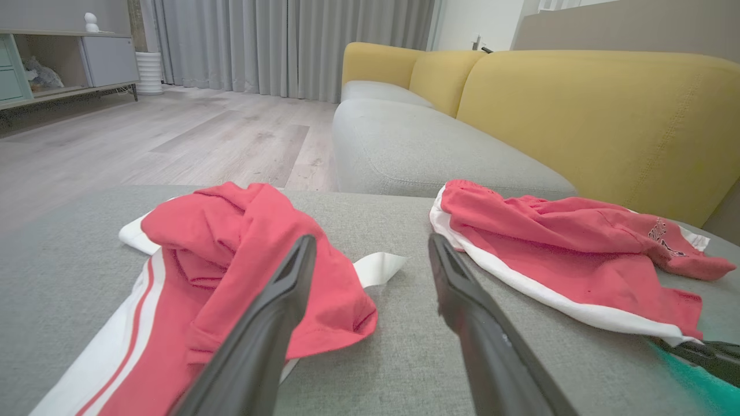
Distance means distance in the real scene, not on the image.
(1) Judging from the image, how far is pixel (x=154, y=361) from pixel (x=357, y=337)? No need to be exact.
Solution: I'd say 0.10 m.
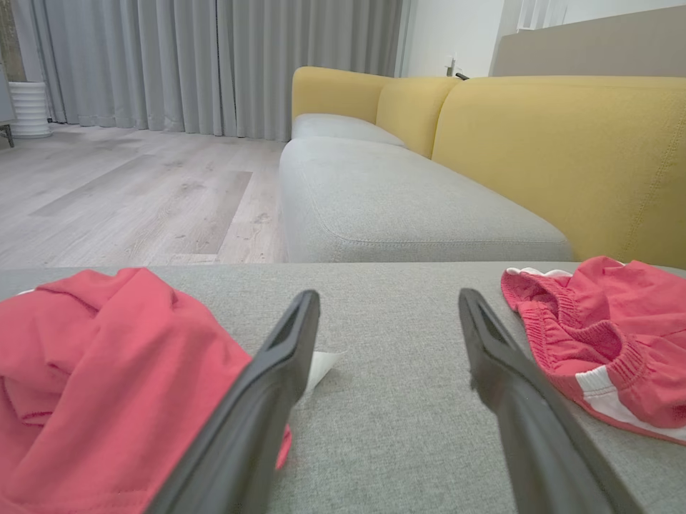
(2) Judging from the image, how far is pixel (x=617, y=443) from pixel (x=557, y=40)? No need to be exact.
Solution: I'd say 1.54 m.
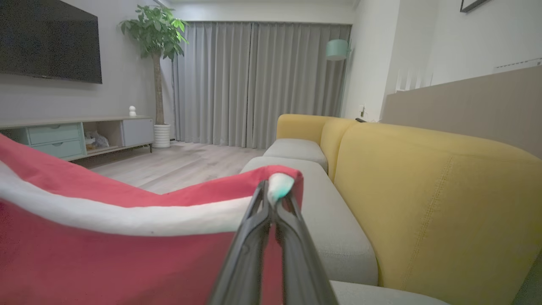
(3) Judging from the image, how far is pixel (x=108, y=170) from pixel (x=240, y=96)? No need to be exact.
Solution: I'd say 2.25 m.
